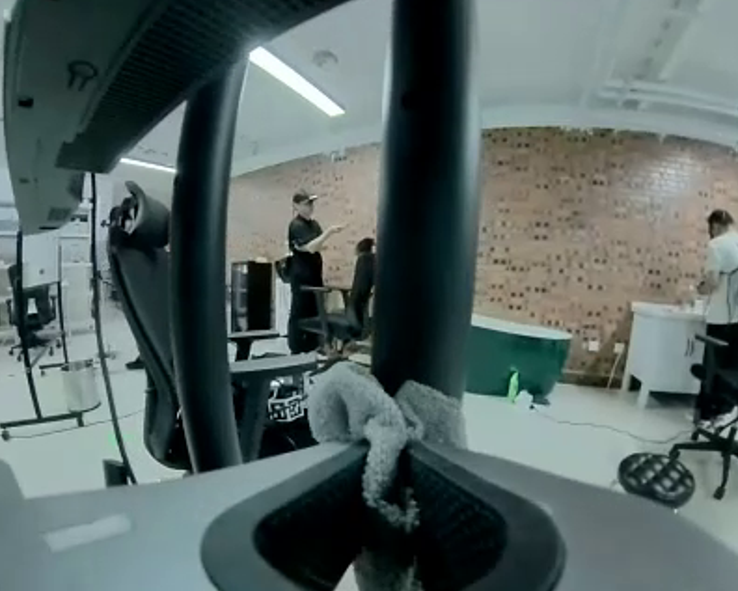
The green tub located at (524, 357) from the bunched grey cloth located at (382, 424), distance? Answer in a sentence. -> The green tub located at (524, 357) and the bunched grey cloth located at (382, 424) sit about 2204mm from each other.
Tell me the distance from the viewpoint to the green tub located at (524, 357). Answer in a sentence. -> The scene depth at the green tub located at (524, 357) is 1919mm.
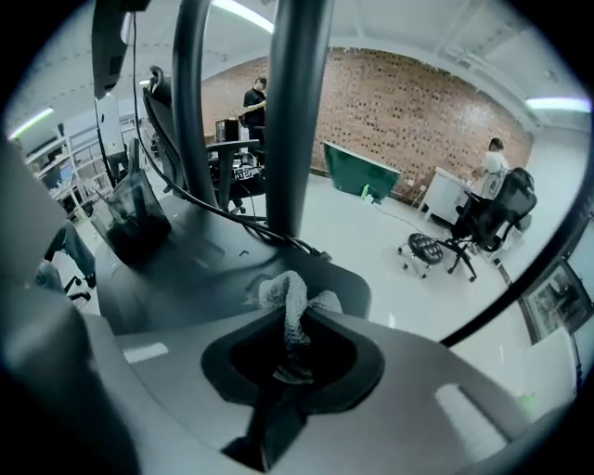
The cloth located at (290, 302) from pixel (332, 269), distance? Answer in a sentence. -> The cloth located at (290, 302) and pixel (332, 269) sit about 71mm from each other.
Tell me the distance from the viewpoint to the cloth located at (290, 302). Answer in a sentence. -> The scene depth at the cloth located at (290, 302) is 96mm.
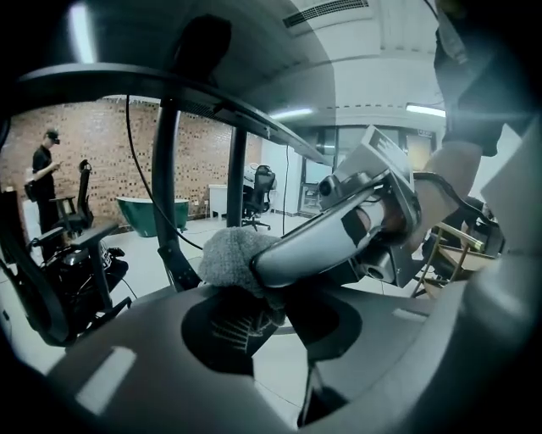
Pixel (296, 148) from pixel (313, 240), distance? Answer in a sentence. -> Pixel (296, 148) and pixel (313, 240) sit about 411mm from each other.
Tell me the distance from the viewpoint to pixel (261, 154). Answer in a sentence. -> The scene depth at pixel (261, 154) is 3803mm.
